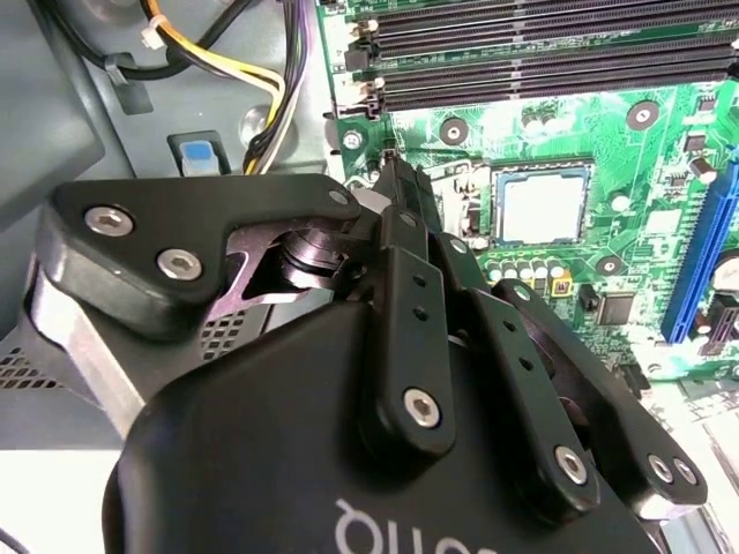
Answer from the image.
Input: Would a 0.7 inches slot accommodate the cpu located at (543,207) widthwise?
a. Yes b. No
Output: b
